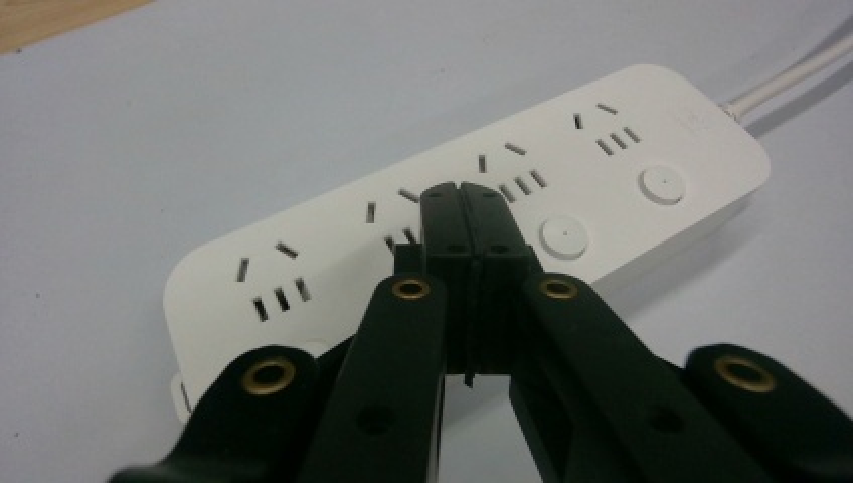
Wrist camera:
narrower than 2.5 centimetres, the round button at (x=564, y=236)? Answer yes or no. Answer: yes
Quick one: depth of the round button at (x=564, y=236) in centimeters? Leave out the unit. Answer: 13.6
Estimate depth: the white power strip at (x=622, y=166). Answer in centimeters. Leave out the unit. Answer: 15.2
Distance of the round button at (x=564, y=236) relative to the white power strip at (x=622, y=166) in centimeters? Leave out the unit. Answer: 3.9
